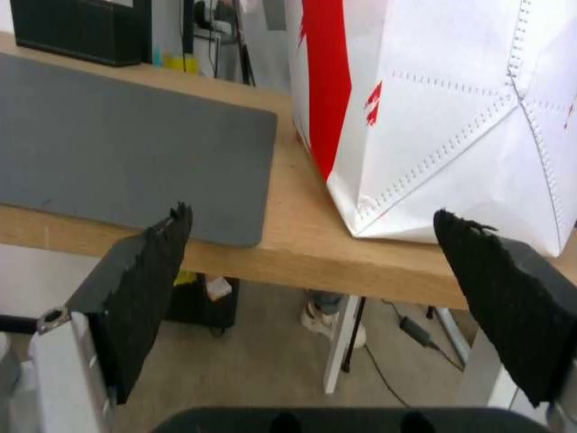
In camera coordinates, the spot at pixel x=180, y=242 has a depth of 11.3 centimetres.
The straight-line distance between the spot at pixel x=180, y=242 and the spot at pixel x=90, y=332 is 4.5 centimetres.
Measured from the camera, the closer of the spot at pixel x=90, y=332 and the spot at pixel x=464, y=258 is the spot at pixel x=90, y=332.
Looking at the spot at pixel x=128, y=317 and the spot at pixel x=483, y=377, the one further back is the spot at pixel x=483, y=377.
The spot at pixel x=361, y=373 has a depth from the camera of 113.5 centimetres.
